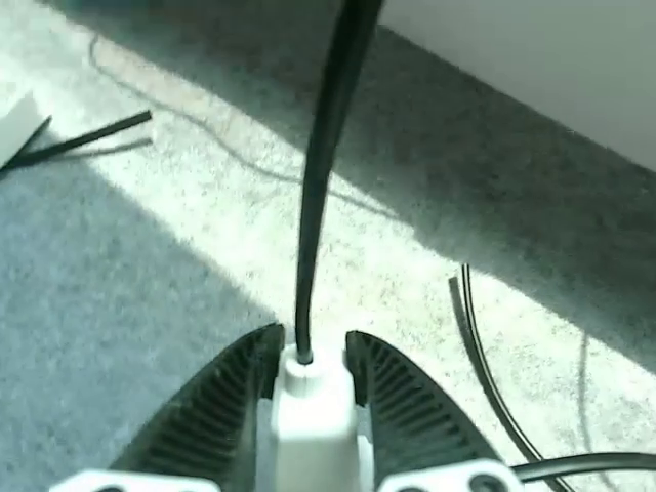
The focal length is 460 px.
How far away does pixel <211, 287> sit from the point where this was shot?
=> Roughly 217 mm.
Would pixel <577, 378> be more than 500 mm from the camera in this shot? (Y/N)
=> N
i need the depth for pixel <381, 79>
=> 275 mm from the camera.
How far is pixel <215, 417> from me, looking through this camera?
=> Roughly 91 mm from the viewpoint.
